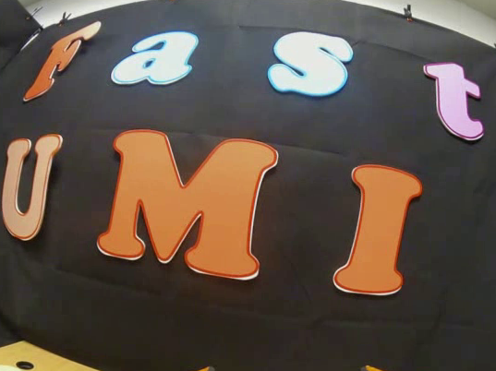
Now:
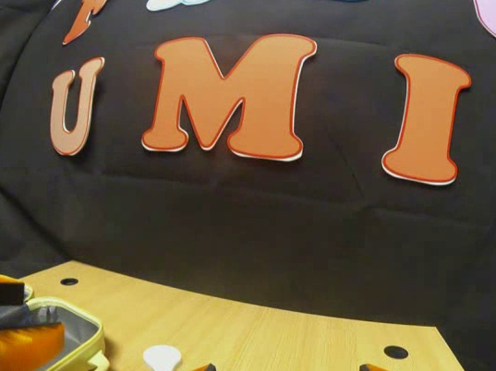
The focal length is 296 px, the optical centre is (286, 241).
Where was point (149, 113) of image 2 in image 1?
[105, 212]
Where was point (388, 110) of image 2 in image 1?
[342, 225]
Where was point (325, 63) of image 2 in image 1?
[285, 175]
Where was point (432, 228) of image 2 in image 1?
[378, 331]
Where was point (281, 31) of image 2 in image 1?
[244, 135]
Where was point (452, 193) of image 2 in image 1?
[397, 300]
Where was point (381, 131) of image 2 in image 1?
[335, 246]
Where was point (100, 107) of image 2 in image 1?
[55, 192]
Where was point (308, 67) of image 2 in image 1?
[268, 180]
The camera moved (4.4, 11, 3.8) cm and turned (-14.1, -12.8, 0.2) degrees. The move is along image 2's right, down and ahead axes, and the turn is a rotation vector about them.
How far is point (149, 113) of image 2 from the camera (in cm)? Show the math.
In image 1: (105, 212)
Lens distortion: too large to triangulate
Estimated depth ≈ 56.4 cm
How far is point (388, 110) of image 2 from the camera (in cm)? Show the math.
In image 1: (342, 225)
Lens distortion: too large to triangulate
Estimated depth ≈ 50.3 cm
